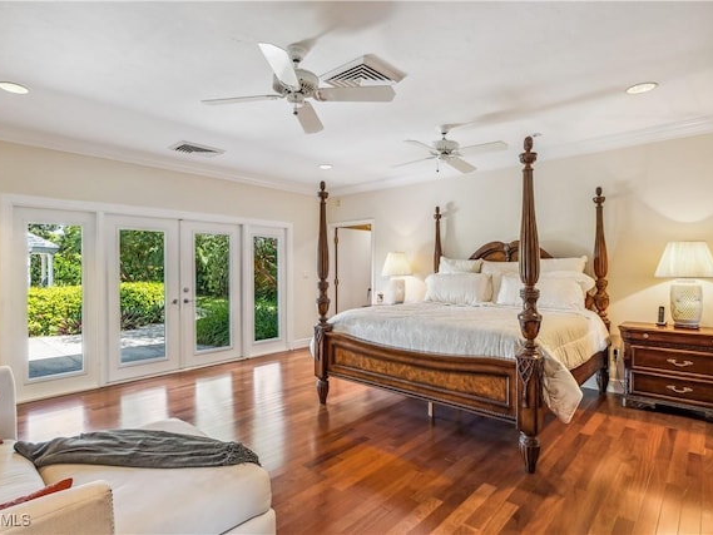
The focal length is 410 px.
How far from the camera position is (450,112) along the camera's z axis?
3469 millimetres

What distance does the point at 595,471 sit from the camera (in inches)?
102

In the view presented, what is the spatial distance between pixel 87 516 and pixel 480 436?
8.96 ft

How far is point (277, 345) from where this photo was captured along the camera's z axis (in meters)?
6.20

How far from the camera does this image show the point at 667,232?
396cm

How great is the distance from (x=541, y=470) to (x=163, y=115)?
3906mm

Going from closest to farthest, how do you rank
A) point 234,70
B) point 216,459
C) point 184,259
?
point 216,459 < point 234,70 < point 184,259

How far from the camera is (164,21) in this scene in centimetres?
212

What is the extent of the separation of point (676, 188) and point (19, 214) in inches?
246

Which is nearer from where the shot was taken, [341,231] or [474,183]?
[474,183]

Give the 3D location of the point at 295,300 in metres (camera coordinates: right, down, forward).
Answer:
(-0.97, 0.52, 6.42)

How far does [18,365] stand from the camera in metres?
3.84

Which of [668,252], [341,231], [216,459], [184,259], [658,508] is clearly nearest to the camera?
[216,459]

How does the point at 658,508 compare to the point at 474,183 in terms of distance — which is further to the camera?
the point at 474,183

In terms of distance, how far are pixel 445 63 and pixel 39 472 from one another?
10.1ft

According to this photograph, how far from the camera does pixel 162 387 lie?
172 inches

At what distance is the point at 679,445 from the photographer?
2.97 metres

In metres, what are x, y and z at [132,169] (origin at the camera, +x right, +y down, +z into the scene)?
(-2.56, -1.11, 4.59)

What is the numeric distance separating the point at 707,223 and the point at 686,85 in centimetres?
140

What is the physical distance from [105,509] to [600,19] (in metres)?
2.97

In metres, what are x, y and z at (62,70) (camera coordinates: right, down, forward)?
(-1.92, -1.28, 2.61)

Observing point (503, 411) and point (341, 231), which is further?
point (341, 231)

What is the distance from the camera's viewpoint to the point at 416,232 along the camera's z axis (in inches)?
232
